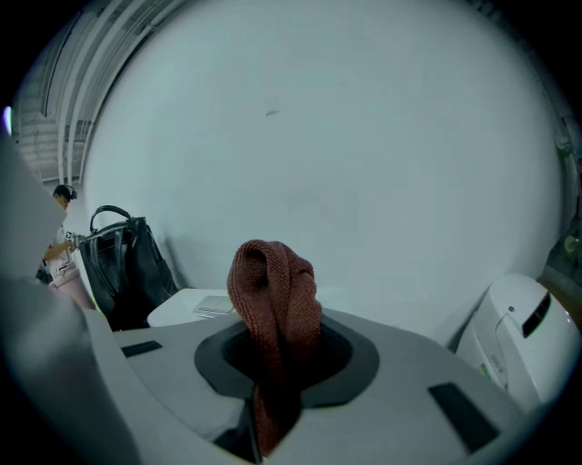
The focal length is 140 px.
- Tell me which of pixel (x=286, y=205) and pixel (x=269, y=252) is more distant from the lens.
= pixel (x=286, y=205)
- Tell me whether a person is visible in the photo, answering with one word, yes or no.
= Yes
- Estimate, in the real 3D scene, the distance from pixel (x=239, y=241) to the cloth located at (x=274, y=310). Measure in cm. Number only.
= 26.8
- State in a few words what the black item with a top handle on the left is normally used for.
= carrying personal belongings
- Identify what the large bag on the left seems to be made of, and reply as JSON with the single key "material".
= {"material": "leather"}
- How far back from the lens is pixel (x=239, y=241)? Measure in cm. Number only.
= 31.5
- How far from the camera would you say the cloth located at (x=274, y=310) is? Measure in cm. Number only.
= 7.3
